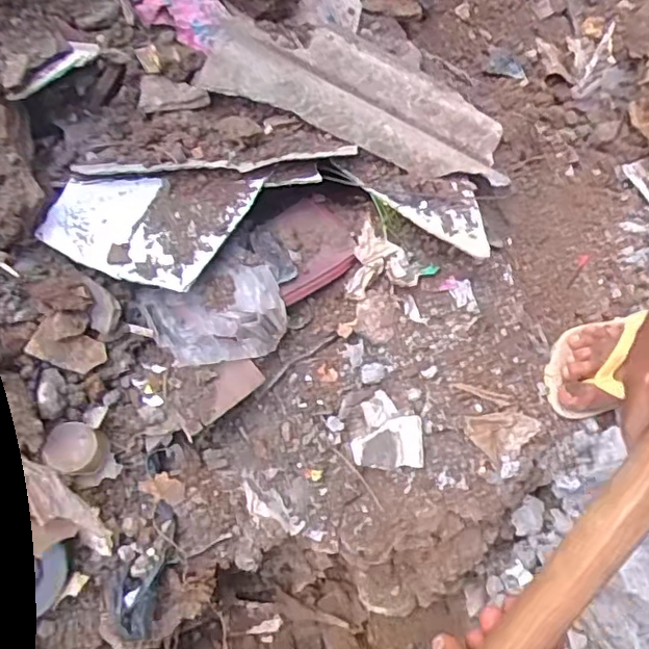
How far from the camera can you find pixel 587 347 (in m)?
0.702

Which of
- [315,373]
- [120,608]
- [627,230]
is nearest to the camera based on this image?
[120,608]

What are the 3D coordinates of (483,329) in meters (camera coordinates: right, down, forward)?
(0.169, 0.005, 0.681)

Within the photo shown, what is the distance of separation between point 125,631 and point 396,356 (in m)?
0.358

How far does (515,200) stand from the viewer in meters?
0.722

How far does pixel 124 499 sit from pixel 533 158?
577 millimetres

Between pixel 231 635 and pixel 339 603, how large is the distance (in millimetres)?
141

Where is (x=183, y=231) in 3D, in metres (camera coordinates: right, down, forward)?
(-0.132, -0.087, 0.596)

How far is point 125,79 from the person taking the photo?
61.0 cm

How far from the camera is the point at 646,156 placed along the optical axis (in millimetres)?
848

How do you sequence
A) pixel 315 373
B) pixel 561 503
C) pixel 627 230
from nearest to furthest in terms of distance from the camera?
pixel 315 373, pixel 561 503, pixel 627 230

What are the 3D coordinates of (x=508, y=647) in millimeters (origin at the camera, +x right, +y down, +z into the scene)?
(97, 170, 336)

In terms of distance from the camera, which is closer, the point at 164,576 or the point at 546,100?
the point at 164,576

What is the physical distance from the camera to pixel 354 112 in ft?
2.055

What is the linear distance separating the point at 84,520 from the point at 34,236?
0.257 metres

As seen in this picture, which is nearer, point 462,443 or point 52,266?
point 52,266

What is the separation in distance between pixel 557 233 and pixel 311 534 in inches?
17.47

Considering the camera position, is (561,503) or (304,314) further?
(561,503)

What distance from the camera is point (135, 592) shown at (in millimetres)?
565

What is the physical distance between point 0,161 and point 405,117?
391 mm

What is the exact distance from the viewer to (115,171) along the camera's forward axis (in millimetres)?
590

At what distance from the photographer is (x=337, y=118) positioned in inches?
24.56

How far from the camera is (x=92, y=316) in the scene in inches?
22.63
